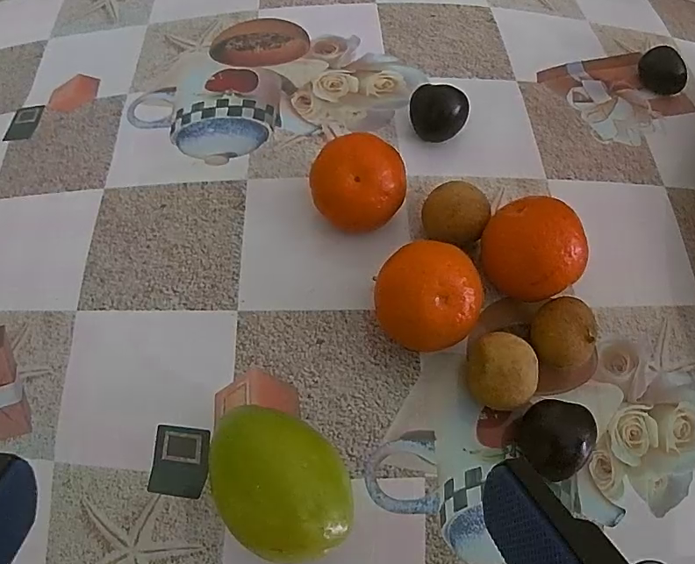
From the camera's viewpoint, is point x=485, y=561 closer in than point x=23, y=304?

Yes

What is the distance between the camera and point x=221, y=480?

15.1 cm

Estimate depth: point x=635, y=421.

18.1 cm

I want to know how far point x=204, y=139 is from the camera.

23.7 cm

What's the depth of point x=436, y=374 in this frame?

18.9 cm

